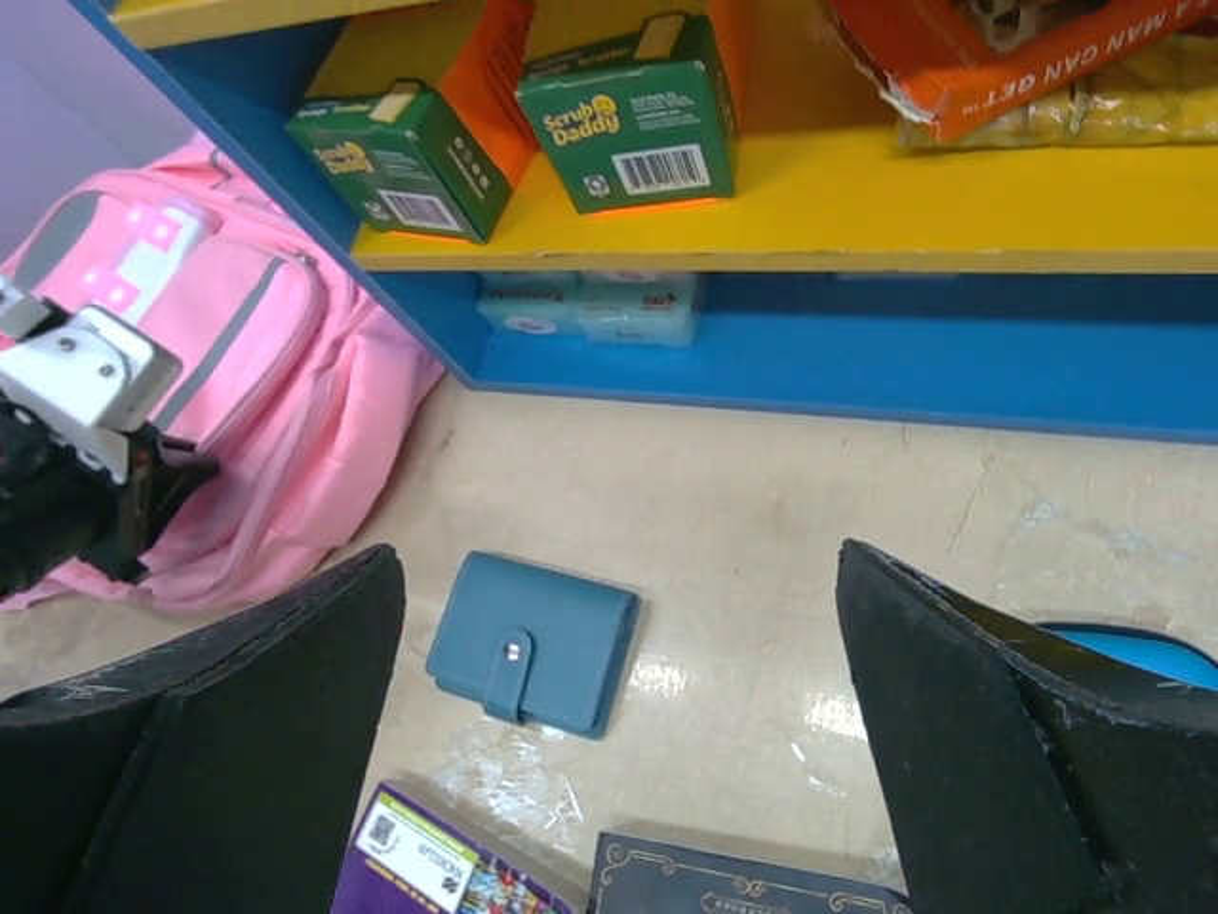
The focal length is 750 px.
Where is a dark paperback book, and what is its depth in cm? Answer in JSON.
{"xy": [644, 876], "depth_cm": 33.0}
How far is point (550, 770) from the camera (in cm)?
38.2
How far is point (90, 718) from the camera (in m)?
0.063
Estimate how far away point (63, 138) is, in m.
0.686
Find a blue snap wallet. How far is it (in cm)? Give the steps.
Position in the image: (530, 646)
Opposite edges: (511, 720), (550, 571)
Size in pixels = √((550 − 511)² + (720 − 571)²) = 154 px
Actual size ≈ 7.9 cm
Depth = focal length × actual size ÷ size in pixels = 750 × 7.9 ÷ 154 = 38.5 cm
